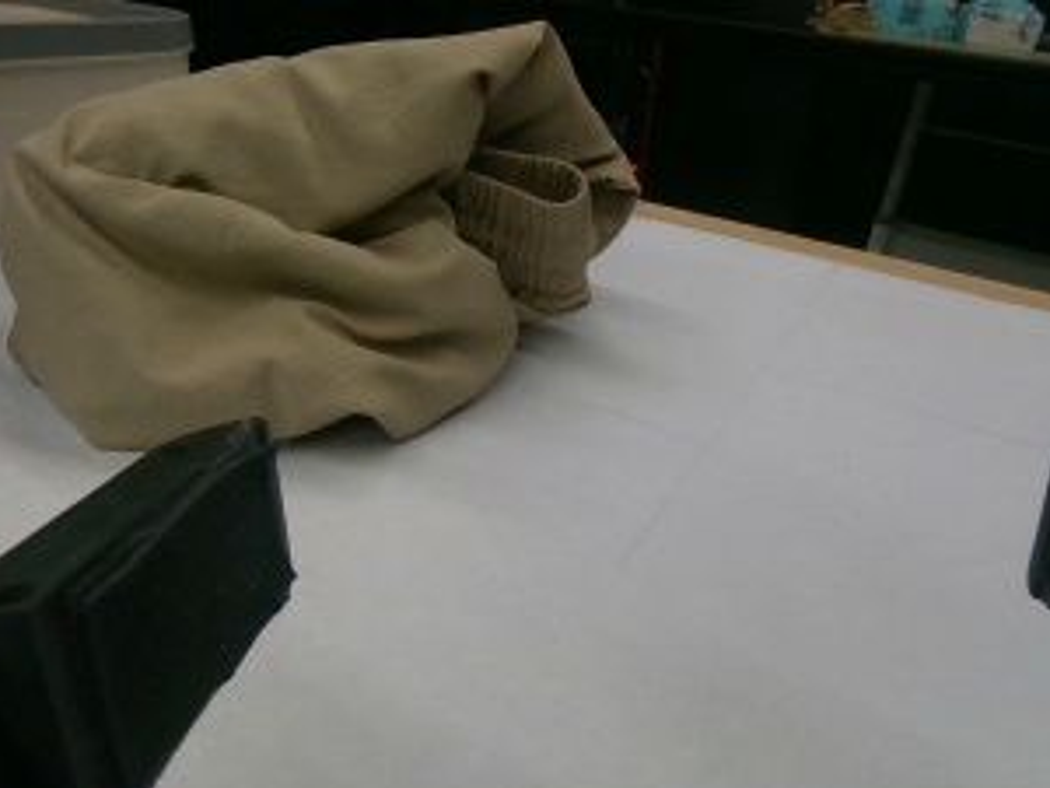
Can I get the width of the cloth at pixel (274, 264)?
~120 mm.
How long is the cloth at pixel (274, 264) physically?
~224 mm.
